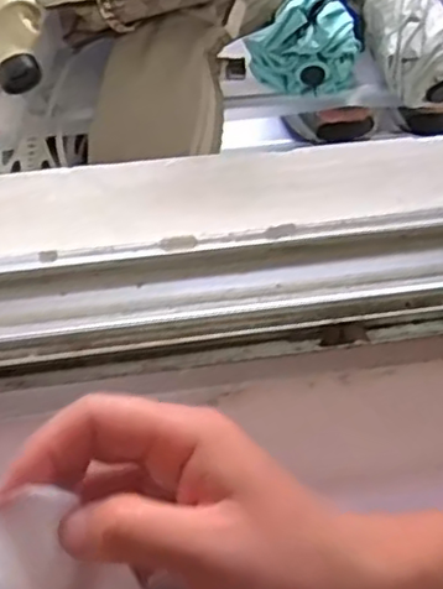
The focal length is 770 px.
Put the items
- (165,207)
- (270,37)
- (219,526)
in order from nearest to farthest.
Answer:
(219,526) < (165,207) < (270,37)

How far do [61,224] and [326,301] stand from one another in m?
0.189

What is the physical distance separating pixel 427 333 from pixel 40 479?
256mm

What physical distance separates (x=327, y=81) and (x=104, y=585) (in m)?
0.439

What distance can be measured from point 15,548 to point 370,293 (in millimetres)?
260

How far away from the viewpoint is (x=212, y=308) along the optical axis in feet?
1.491

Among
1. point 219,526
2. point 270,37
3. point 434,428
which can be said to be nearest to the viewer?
point 219,526

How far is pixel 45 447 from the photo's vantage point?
267 mm

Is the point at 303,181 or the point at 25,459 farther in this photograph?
the point at 303,181

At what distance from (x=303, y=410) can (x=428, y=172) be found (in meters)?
0.200

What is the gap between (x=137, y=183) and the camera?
21.03 inches

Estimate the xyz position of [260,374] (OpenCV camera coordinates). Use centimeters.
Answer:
(2.4, 4.8, 46.7)

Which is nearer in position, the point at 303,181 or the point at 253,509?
the point at 253,509

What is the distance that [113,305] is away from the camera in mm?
453

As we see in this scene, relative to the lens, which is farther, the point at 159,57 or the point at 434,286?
the point at 159,57

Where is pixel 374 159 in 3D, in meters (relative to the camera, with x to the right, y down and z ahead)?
(0.111, -0.098, 0.549)

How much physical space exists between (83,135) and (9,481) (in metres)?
0.394

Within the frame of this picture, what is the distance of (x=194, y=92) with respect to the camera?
593 millimetres

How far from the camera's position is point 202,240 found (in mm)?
473

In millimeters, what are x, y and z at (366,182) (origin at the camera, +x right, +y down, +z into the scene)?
(103, -79, 537)

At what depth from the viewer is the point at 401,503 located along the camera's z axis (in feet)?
1.424

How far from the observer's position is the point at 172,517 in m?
0.251

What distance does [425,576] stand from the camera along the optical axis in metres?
0.276
